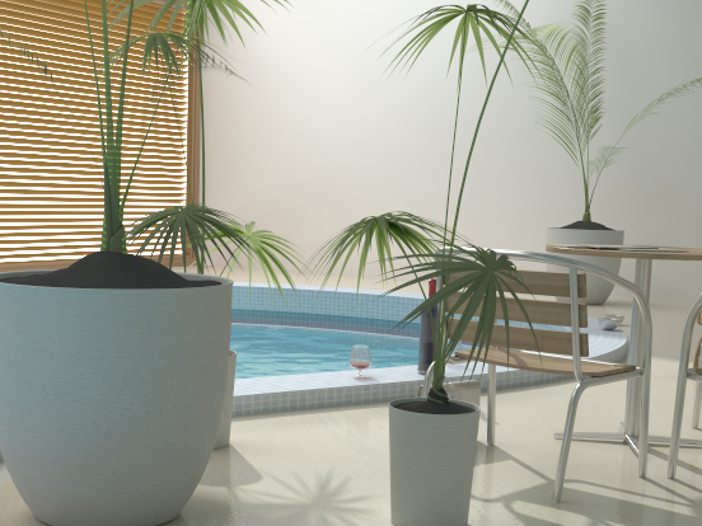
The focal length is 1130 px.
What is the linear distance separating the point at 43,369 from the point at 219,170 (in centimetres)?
1033

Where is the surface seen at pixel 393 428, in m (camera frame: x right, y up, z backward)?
(0.11, -0.44, -3.00)

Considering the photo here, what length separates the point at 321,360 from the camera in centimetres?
776

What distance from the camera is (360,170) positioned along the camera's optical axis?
1202cm

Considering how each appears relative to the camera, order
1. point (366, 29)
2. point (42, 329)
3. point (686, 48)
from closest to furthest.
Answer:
point (42, 329), point (686, 48), point (366, 29)

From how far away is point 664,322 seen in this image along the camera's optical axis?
860 centimetres

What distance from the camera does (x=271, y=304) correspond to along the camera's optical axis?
963 cm

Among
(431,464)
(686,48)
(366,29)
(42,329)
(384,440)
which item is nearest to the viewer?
(42,329)

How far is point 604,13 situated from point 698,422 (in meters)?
6.56

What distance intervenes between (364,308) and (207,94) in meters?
4.62

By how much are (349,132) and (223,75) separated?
69.7 inches

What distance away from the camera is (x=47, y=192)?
37.0 ft

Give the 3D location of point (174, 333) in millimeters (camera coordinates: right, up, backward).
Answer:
(-433, -173, -2752)

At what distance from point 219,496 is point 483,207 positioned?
8385 mm

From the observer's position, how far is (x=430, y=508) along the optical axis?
2955 mm

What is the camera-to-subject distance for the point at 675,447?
3668 mm

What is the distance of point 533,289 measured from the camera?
3471 millimetres

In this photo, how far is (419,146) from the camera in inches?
460

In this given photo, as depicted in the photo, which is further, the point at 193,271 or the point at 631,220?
the point at 193,271

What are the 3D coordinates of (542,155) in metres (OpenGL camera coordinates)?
(1.83, 1.03, -11.05)

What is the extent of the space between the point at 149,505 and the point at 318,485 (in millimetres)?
713

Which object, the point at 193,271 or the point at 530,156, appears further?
the point at 193,271

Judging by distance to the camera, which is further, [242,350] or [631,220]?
[631,220]
